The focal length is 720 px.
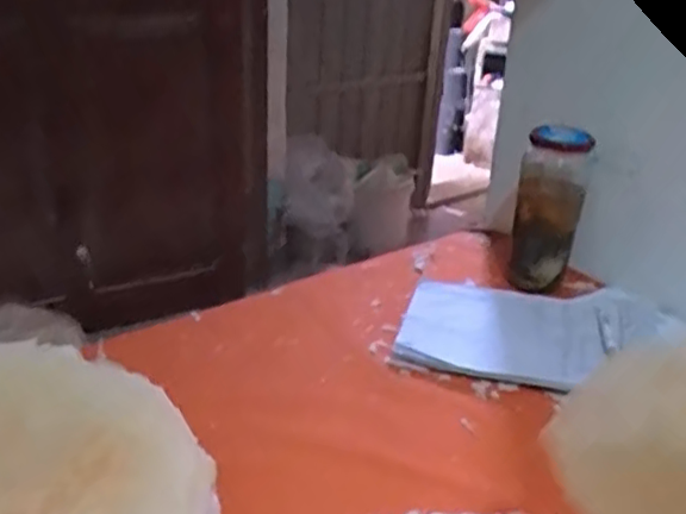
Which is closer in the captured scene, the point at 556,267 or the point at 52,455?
the point at 52,455

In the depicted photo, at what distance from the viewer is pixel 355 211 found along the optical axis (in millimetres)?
2110

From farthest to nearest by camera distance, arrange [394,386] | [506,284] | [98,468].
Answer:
[506,284] > [394,386] > [98,468]

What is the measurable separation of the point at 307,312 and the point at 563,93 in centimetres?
44.6

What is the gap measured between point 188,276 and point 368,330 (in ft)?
3.877

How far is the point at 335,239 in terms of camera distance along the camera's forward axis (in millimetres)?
2112

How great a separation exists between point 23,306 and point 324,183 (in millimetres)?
841

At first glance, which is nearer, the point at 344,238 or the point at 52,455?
the point at 52,455

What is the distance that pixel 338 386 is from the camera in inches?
28.68

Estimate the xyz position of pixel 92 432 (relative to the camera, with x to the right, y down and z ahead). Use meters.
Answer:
(-0.204, 0.143, 0.584)

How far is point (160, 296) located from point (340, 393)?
49.55 inches

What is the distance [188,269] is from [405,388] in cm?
127.4

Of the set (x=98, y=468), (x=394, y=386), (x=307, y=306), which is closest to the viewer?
(x=98, y=468)

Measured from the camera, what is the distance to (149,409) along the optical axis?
61.5 centimetres

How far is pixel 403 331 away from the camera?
2.653ft

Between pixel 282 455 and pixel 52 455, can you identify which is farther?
pixel 282 455

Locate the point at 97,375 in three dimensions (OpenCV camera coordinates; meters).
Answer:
(-0.223, 0.107, 0.650)

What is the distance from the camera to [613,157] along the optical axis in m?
0.901

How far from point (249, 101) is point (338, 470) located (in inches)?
52.55

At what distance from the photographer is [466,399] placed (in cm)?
72.7

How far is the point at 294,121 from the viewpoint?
6.822ft

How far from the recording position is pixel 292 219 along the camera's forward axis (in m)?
1.988

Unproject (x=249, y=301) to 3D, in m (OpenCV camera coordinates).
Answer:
(-0.113, 0.054, 0.865)
